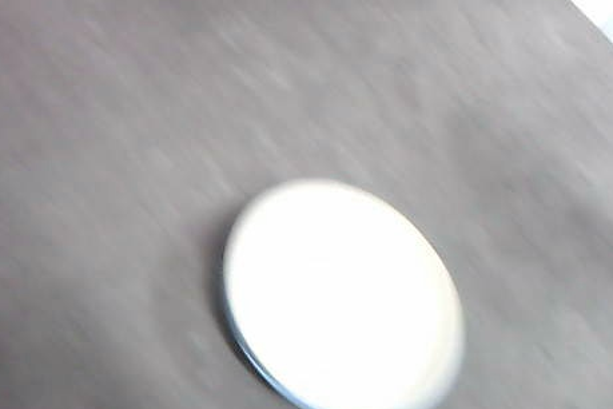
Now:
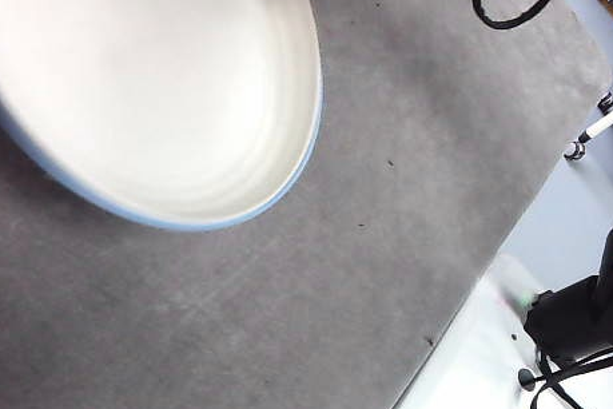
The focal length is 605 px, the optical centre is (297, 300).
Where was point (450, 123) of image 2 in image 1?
[612, 308]
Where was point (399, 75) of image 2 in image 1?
[560, 262]
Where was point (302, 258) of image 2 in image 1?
out of view
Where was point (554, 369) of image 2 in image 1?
out of view
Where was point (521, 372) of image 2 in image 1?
out of view
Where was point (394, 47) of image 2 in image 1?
[555, 235]
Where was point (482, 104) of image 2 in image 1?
out of view
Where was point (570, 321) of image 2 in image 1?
out of view
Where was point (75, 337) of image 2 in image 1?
out of view
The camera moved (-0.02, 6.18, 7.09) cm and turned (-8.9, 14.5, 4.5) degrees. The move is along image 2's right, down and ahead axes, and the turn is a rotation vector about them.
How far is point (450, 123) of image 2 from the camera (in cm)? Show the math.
Match in image 1: (612, 308)
Lens distortion: small
Corrected for the turn = (612, 308) rotated by (8.9, -14.5, -4.5) degrees = (435, 199)
Shift in y = 199 - 123 = 76 px
Pixels from centre = 199 - 300 = -101 px
Depth = (focal length * move down - pixels from centre * move ahead) / shift = (605 * 6.18 - (-101) * 7.09) / 76 = (3738.9 - (-716.09)) / 76 = 4454.99 / 76 = 58.6 cm
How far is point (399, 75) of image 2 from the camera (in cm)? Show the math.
Match in image 1: (560, 262)
Lens distortion: small
Corrected for the turn = (560, 262) rotated by (8.9, -14.5, -4.5) degrees = (389, 158)
Shift in y = 158 - 75 = 83 px
Pixels from centre = 158 - 300 = -142 px
Depth = (focal length * move down - pixels from centre * move ahead) / shift = (605 * 6.18 - (-142) * 7.09) / 83 = (3738.9 - (-1006.78)) / 83 = 4745.68 / 83 = 57.2 cm
